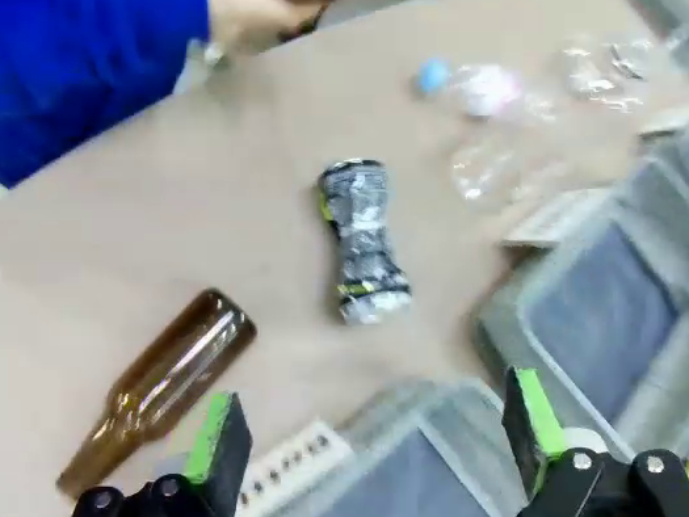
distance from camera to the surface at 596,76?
0.584 m
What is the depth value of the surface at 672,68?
0.676 m
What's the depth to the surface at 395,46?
0.496 m
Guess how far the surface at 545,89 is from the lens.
0.541 m
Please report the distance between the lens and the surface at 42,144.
0.375 m
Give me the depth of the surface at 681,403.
0.384 m
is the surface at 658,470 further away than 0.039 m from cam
Yes
